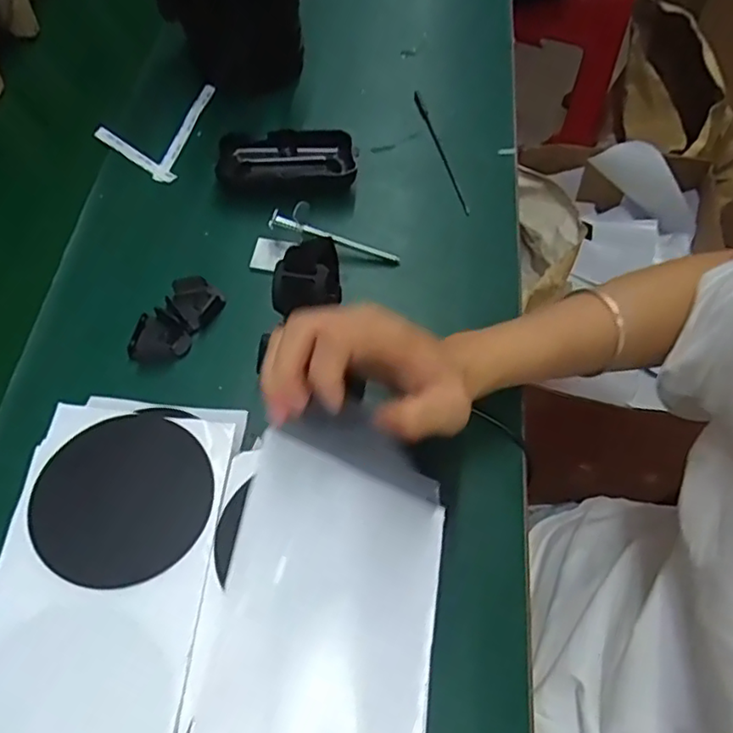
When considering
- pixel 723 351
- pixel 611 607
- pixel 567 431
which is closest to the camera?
pixel 723 351

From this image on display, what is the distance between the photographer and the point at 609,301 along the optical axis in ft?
1.283

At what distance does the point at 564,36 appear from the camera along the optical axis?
127.1 cm

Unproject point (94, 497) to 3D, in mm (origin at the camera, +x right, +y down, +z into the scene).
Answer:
(-150, 72, 338)

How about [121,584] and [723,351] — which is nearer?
[723,351]

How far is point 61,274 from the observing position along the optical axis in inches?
18.15

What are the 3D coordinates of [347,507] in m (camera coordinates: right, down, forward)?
(-0.010, 0.071, 0.306)

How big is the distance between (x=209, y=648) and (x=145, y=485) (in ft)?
0.319

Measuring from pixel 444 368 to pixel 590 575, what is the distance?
22.7 centimetres

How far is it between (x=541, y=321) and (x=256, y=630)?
0.804 feet

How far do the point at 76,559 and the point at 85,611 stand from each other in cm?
2.7

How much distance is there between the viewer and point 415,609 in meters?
0.297

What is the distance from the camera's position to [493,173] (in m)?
0.527

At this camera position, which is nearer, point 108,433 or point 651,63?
point 108,433

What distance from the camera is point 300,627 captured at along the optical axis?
11.53 inches

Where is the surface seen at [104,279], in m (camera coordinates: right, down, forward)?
(-0.197, -0.066, 0.462)

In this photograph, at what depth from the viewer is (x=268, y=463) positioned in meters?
0.336

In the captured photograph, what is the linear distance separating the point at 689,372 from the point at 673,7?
1142 millimetres

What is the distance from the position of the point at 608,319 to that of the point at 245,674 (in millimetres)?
290

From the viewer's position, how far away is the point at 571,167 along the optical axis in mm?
1052

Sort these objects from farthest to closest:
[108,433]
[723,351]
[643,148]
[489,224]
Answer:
[643,148] > [489,224] > [108,433] > [723,351]

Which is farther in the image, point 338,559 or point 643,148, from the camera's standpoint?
point 643,148

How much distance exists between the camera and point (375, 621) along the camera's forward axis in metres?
0.295
